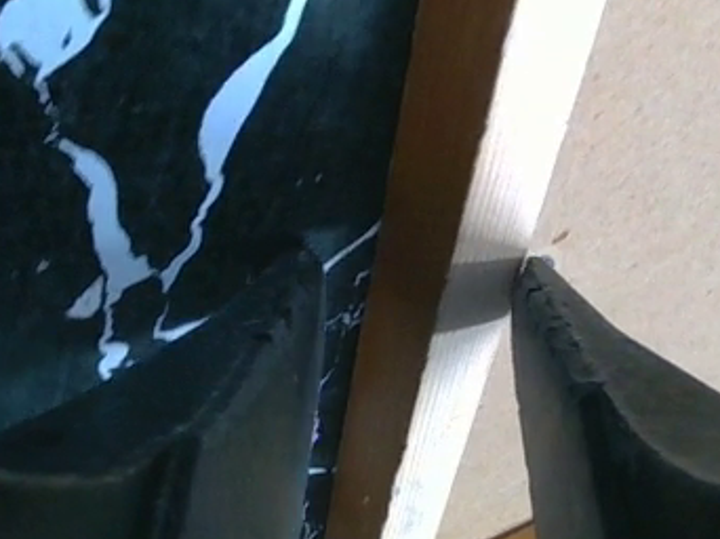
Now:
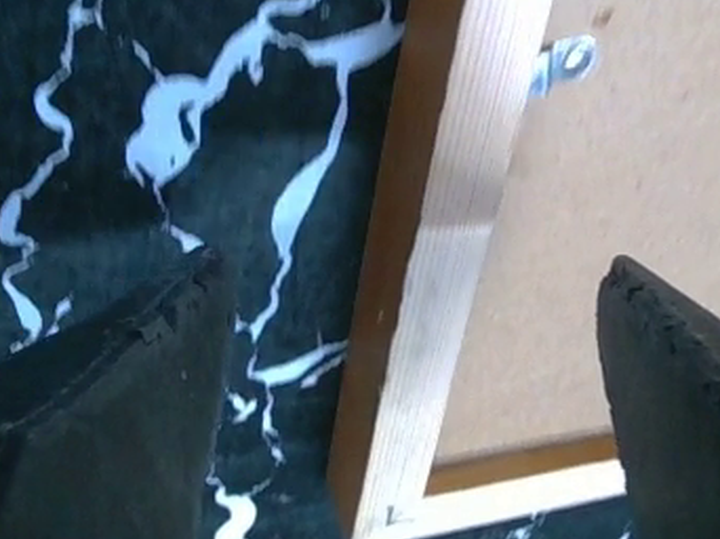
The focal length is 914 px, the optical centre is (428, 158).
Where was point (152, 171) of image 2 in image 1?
[35, 55]
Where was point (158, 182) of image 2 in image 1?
[44, 71]
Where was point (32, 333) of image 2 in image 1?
out of view
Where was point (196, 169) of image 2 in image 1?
[100, 52]
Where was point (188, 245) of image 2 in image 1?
[84, 165]
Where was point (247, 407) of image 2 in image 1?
hidden
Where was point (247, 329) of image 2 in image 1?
[158, 277]
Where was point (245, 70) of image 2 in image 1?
out of view
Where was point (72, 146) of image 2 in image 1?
out of view
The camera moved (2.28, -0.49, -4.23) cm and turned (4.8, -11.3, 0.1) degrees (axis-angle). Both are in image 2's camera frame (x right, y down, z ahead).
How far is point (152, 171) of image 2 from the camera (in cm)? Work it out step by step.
Same point in image 1: (35, 55)
Lens distortion: small
Corrected for the turn = (35, 55) rotated by (-4.8, 11.3, -0.1) degrees = (236, 137)
Disparity in x = 236 - 152 = 84 px
Pixels from centre = 236 - 428 = -192 px
Depth = (focal length * move right - pixels from centre * move ahead) / disparity = (914 * 2.28 - (-192) * (-4.23)) / 84 = (2083.92 - 812.16) / 84 = 1271.76 / 84 = 15.1 cm
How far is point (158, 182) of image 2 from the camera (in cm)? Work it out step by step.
Same point in image 1: (44, 71)
Lens distortion: small
Corrected for the turn = (44, 71) rotated by (-4.8, 11.3, -0.1) degrees = (243, 151)
Disparity in x = 243 - 158 = 85 px
Pixels from centre = 243 - 428 = -185 px
Depth = (focal length * move right - pixels from centre * move ahead) / disparity = (914 * 2.28 - (-185) * (-4.23)) / 85 = (2083.92 - 782.55) / 85 = 1301.37 / 85 = 15.3 cm
